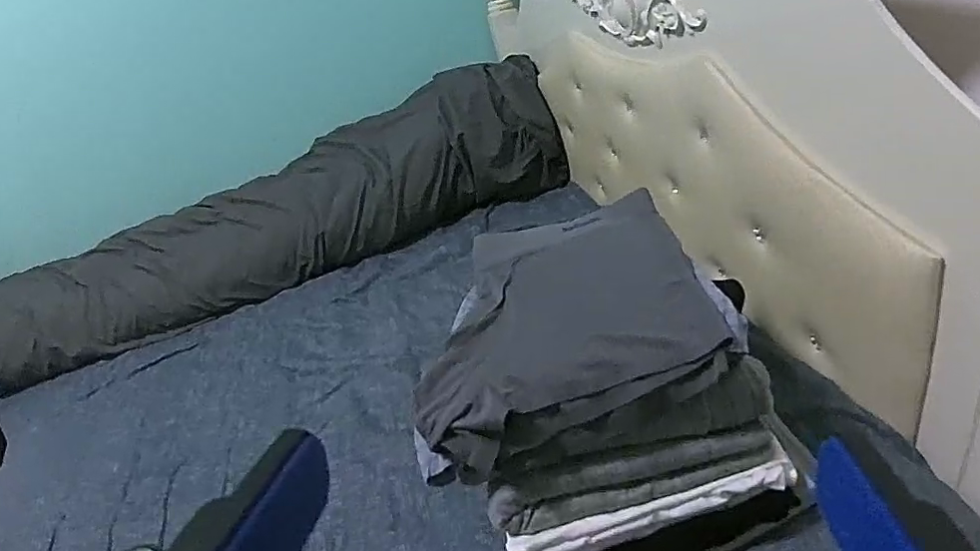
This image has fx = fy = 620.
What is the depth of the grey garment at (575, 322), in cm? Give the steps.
True size ≈ 22.9 cm
Endpoints: (415, 391), (694, 271)
Size in the image = √((694 - 415)² + (391 - 271)²) = 304 px
Distance from the camera = focal length · true size / size in the image = 620 · 22.9 / 304 = 46.7 cm
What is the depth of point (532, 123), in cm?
118.8
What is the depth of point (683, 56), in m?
0.71
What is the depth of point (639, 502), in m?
0.46
